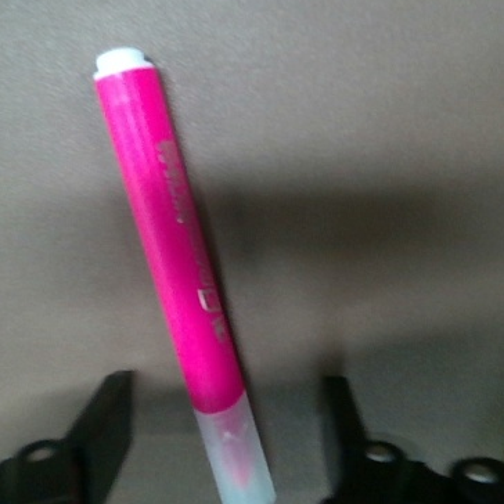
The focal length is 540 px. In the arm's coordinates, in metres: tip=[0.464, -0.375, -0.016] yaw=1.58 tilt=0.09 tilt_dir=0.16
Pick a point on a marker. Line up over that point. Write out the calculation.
Marker: pixel (126, 78)
Where the gripper would land: (225, 404)
Gap right in the picture ≈ -0.020 m
Gap up in the picture ≈ 0.097 m
Picture right, in the arm's axes = (cos(yaw), sin(yaw)) = (cos(1.58), sin(1.58)) = (-0.009, 1.000)
Picture up, in the arm's axes = (-sin(yaw), cos(yaw)) = (-1.000, -0.009)
Move = gap right × picture right + gap up × picture up = -0.020 × (-0.009, 1.000) + 0.097 × (-1.000, -0.009) = (-0.097, -0.021) m
New position = tip + move = (0.464, -0.375) + (-0.097, -0.021) = (0.367, -0.396) m
Length of the move = √((-0.097)² + (-0.021)²) = 0.099 m
Lined up to begin with (within 0.02 m)? 0.099 ≥ 0.02, so no
